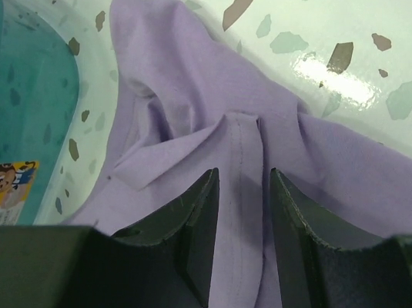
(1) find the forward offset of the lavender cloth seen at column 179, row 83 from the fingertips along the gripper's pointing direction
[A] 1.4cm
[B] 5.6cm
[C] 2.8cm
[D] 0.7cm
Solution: [B]
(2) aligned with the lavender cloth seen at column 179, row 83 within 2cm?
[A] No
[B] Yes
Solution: [A]
